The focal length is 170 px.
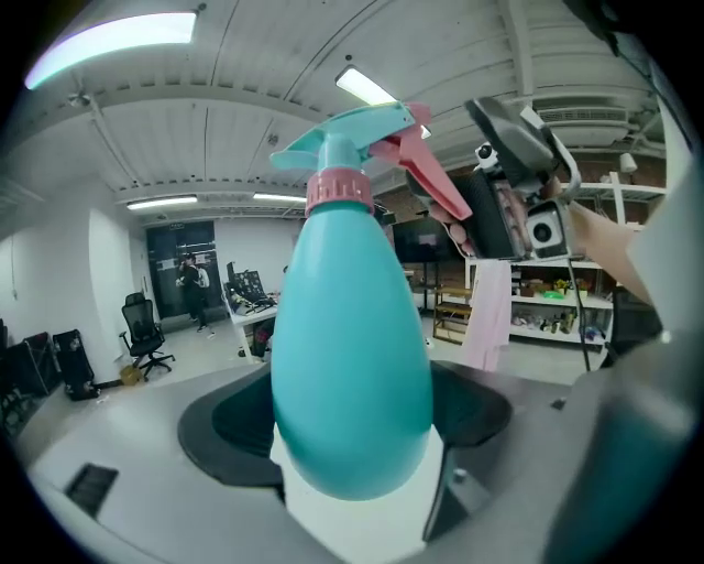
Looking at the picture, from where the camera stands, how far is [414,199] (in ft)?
9.56

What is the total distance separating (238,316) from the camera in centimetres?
144.5

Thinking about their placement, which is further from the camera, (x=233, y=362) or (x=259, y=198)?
(x=259, y=198)

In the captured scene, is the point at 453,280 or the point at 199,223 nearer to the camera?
the point at 453,280

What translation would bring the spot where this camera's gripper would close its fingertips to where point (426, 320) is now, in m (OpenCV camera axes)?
(1.343, 0.628, 2.665)

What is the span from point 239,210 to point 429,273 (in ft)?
15.72

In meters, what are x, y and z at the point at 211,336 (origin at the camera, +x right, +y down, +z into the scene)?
(-2.868, 1.131, 2.754)

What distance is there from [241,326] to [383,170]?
364.2 centimetres

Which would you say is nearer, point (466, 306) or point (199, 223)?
point (466, 306)

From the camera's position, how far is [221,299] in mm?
4031

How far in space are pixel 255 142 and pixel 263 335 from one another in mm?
2610

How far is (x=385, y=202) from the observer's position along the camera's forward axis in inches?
134.38

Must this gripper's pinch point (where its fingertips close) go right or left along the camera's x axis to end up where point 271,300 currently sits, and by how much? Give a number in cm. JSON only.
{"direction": "left", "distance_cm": 85.1}

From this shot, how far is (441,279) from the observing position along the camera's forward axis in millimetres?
2730

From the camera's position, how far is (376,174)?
127.34 inches

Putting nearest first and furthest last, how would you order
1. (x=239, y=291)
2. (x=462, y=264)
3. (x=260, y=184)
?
1. (x=239, y=291)
2. (x=462, y=264)
3. (x=260, y=184)

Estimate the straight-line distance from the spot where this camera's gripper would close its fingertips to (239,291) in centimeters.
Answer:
190.9

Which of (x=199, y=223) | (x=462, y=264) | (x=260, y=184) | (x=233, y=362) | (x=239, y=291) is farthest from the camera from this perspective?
(x=199, y=223)

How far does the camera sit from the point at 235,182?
2542mm

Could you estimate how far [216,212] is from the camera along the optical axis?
333.9cm

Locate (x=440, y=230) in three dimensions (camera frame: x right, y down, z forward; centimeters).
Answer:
(135.7, -77.2, 226.9)

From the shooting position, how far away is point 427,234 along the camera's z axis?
8.079 ft

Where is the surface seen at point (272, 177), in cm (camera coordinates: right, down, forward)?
(-154.7, -205.9, 279.3)

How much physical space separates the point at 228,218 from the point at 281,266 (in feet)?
6.97

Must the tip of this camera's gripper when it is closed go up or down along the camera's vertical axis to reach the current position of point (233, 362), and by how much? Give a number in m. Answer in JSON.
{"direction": "down", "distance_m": 1.099}

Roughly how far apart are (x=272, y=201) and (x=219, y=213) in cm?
142.0

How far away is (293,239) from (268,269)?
127.5 cm
